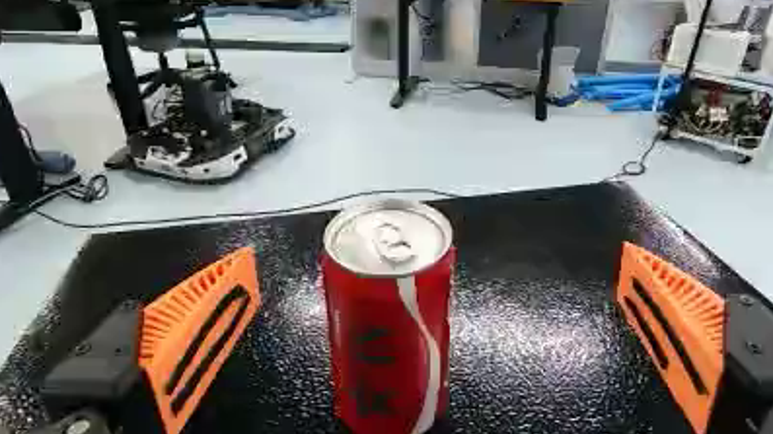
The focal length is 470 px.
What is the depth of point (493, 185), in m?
2.076
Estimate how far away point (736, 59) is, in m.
2.272
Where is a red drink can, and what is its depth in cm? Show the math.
Location: (386, 335)
Opposite edges: (328, 320), (448, 320)
Size in the image = 448 - 328 = 120 px
Physical size ≈ 5.1 cm
Distance from the camera = focal length * physical size / size in the image = 470 * 5.1 / 120 = 20.0 cm
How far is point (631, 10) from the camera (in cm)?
294.7
